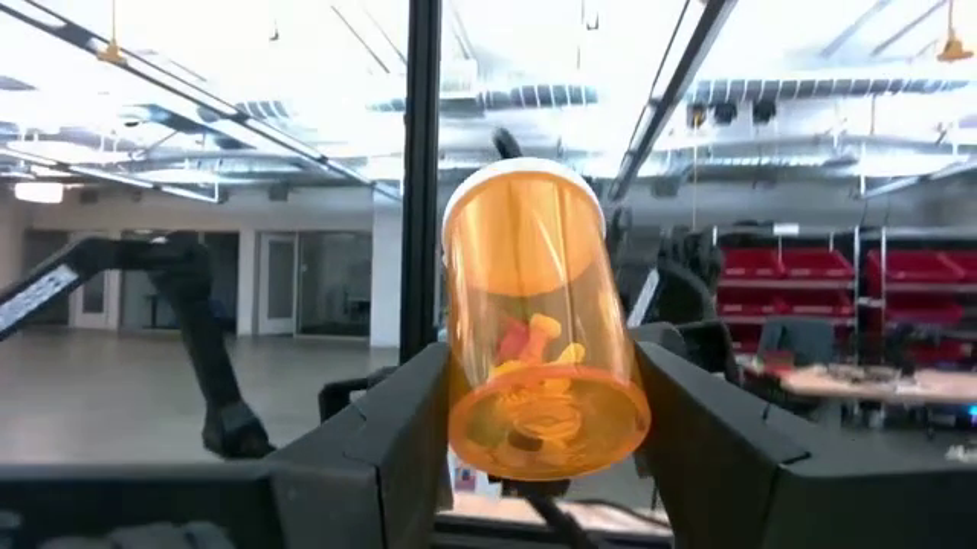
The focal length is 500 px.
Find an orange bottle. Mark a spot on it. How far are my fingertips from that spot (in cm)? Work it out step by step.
Where the fingertips would meet: at (538, 361), depth ≈ 10.9 cm
Orange bottle: at (551, 414), depth ≈ 9.0 cm
Ahead = object depth - fingertip depth = 9.0 - 10.9 = -1.9 cm
Right of the fingertips ≈ 0.1 cm
Down from the fingertips ≈ 0.6 cm
Straight-line distance = √(ahead² + right² + down²) = √((-1.9)² + 0.1² + 0.6²) = 2.0 cm
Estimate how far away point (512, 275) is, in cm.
10.0
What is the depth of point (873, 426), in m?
3.58
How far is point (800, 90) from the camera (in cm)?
367.7
